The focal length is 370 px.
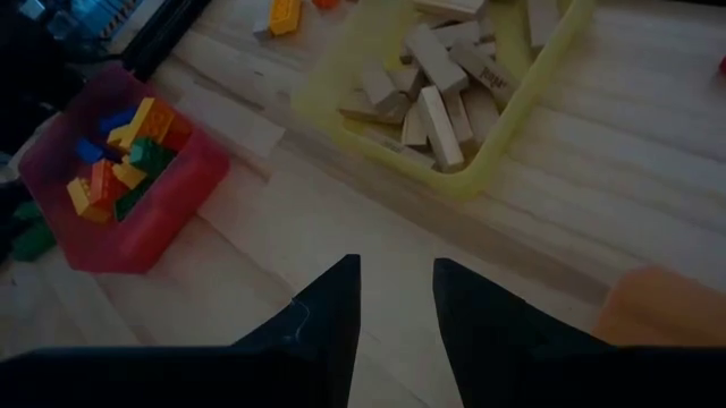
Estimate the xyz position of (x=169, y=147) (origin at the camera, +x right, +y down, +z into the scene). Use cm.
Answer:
(-22.9, -6.8, 42.8)

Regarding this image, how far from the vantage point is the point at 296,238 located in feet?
1.173

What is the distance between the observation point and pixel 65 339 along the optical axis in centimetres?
42.1

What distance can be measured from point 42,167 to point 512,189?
0.583 meters

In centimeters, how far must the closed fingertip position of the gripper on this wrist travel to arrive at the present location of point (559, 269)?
20.6

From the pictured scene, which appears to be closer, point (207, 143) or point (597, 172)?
point (597, 172)

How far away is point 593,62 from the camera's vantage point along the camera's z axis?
31.6cm

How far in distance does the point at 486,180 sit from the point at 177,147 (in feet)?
1.142

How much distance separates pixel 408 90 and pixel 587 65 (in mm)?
155

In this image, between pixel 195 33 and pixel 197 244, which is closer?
pixel 197 244

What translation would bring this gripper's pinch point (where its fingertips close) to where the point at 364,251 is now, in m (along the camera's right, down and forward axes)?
(-0.012, 0.021, 0.218)

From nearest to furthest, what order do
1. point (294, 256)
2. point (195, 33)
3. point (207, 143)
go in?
point (294, 256), point (207, 143), point (195, 33)

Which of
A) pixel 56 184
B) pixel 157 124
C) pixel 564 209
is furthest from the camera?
pixel 56 184

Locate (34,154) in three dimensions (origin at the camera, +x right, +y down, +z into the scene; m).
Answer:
(-0.435, -0.067, 0.479)

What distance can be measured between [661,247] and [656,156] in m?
0.070

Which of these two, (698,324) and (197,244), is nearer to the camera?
(698,324)

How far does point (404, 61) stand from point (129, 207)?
34.8cm

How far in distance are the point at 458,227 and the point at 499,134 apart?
83 millimetres

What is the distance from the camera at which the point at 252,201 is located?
39.5 centimetres

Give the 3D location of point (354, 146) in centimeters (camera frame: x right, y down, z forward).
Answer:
(-1.1, -5.5, 34.3)

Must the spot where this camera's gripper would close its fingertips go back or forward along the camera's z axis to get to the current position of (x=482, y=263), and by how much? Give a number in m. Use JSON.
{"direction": "forward", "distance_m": 0.179}

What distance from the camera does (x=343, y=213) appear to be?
35.0 centimetres

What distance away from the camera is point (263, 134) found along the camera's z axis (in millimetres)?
427

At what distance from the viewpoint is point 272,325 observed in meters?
0.065

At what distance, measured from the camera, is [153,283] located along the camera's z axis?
40.3 cm

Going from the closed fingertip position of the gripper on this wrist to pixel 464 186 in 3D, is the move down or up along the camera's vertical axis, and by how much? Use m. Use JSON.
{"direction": "up", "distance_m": 0.033}

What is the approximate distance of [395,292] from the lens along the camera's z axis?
11.94 inches
